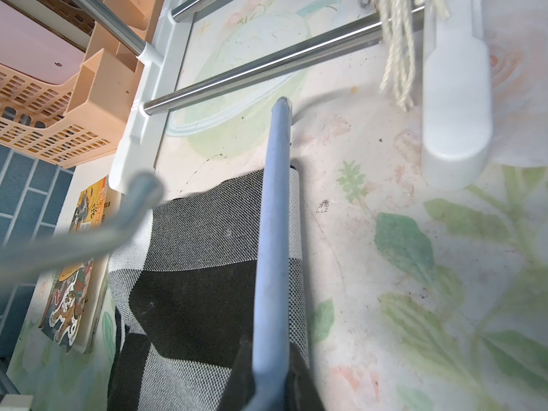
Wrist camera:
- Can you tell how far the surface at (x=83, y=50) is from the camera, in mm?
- 376 millimetres.
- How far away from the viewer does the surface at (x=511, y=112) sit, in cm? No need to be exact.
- 17 centimetres.
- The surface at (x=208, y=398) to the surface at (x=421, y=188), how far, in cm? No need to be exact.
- 22 centimetres.
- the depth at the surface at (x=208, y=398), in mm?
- 192 millimetres.
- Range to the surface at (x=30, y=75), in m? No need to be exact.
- 0.40 metres.
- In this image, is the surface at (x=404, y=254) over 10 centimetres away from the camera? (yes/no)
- Yes.
